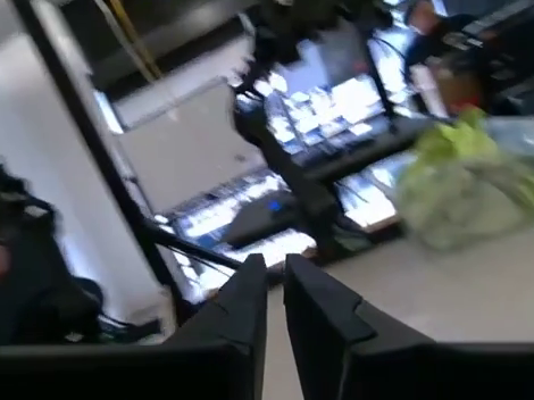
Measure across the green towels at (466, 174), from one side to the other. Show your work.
Physical span ~ 19.9 cm
Edges: (447, 123), (490, 237)
Span in the image = sqrt((490 - 447)**2 + (237 - 123)**2) = 122 px
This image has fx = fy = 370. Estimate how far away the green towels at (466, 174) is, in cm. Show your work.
Distance = focal length * physical span / span in the image = 370 * 19.9 / 122 = 60.4 cm
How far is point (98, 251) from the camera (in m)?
3.958
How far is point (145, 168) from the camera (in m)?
3.632
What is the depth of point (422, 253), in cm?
66.8
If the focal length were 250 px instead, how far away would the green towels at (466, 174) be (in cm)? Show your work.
Distance = focal length * physical span / span in the image = 250 * 19.9 / 122 = 40.8 cm
